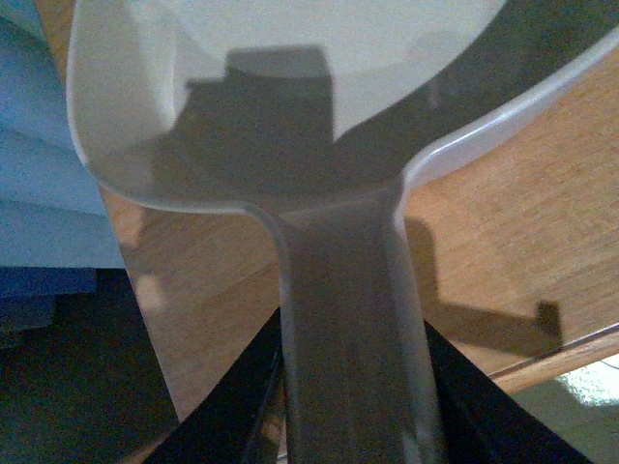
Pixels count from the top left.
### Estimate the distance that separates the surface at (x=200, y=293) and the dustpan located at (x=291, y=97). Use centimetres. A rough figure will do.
Around 10 cm, point to point.

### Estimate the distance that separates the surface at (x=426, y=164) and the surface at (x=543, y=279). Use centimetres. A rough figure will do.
Around 7 cm, point to point.

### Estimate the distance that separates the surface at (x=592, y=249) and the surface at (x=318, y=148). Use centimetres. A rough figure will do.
Around 10 cm, point to point.

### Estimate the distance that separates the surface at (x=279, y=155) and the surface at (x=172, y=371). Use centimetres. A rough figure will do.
Around 11 cm, point to point.

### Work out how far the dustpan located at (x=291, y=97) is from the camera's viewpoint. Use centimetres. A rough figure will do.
That's 17 cm.

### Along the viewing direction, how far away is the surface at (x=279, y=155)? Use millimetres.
170 mm from the camera.

